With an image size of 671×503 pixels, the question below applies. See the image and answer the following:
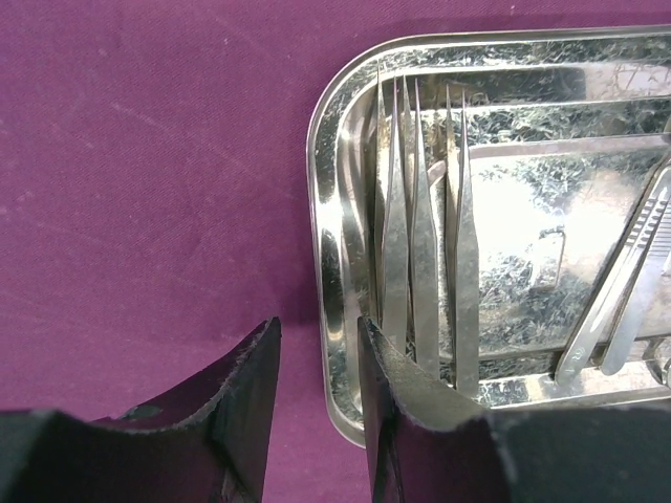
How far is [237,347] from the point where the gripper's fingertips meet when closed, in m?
0.041

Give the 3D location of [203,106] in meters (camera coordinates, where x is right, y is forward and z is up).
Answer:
(-0.044, 0.129, 0.047)

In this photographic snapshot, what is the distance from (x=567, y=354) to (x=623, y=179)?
80 mm

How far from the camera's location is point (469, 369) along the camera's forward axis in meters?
0.177

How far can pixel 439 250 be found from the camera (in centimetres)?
15.5

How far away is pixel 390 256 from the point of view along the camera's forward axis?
0.150 metres

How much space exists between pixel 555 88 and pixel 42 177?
17.3 centimetres

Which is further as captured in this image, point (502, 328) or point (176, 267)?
point (502, 328)

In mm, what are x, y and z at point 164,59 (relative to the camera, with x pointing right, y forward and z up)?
(-54, 123, 59)

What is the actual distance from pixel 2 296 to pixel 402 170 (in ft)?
0.494

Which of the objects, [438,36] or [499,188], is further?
[499,188]

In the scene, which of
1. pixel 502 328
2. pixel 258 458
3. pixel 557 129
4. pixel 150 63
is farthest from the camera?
pixel 502 328

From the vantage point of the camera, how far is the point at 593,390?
19.5 cm

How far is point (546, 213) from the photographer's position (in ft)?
0.511

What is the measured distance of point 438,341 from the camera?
0.171 meters

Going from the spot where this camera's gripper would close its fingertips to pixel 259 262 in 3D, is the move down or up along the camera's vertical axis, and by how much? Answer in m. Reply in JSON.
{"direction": "up", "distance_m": 0.022}

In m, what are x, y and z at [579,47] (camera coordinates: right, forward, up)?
(0.078, 0.132, 0.068)

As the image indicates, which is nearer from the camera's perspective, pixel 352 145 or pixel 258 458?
pixel 258 458

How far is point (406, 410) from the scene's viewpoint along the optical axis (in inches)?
2.71

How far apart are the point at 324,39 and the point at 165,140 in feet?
0.197

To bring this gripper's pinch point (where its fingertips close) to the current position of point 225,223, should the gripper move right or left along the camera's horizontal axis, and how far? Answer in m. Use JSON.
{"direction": "left", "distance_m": 0.033}

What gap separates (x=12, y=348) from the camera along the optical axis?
0.509ft

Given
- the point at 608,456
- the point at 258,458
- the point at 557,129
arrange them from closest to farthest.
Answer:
the point at 608,456 → the point at 258,458 → the point at 557,129

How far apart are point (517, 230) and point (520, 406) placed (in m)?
0.090

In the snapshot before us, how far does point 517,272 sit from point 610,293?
45 millimetres

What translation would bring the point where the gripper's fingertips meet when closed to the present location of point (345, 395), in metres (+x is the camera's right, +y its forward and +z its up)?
(0.010, 0.028, -0.036)

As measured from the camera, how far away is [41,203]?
13.5 cm
